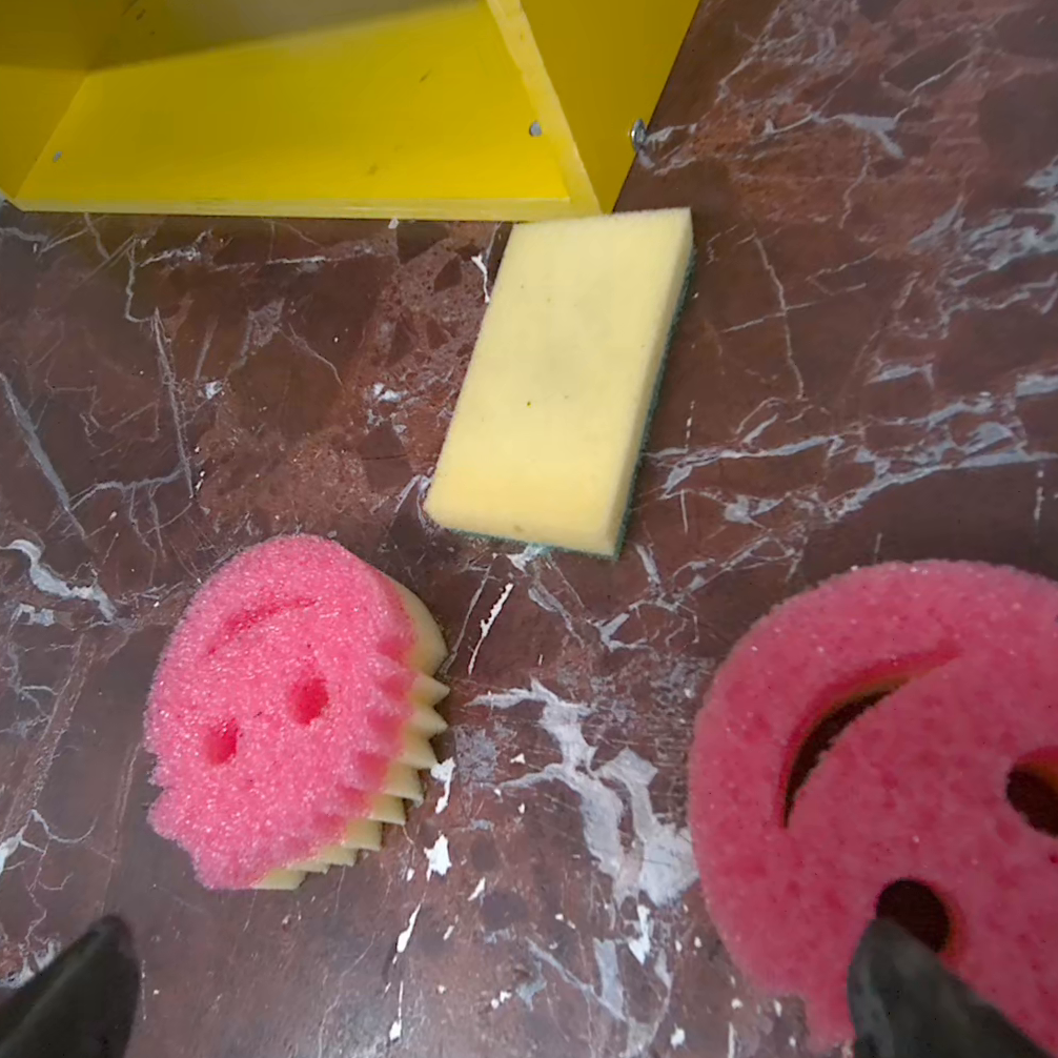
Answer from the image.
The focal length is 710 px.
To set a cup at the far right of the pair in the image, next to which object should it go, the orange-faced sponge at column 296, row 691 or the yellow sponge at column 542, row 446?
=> the yellow sponge
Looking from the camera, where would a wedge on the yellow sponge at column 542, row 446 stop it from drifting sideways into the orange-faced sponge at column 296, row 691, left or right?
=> left
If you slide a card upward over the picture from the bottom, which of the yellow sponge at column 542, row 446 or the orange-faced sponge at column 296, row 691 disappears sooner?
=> the orange-faced sponge
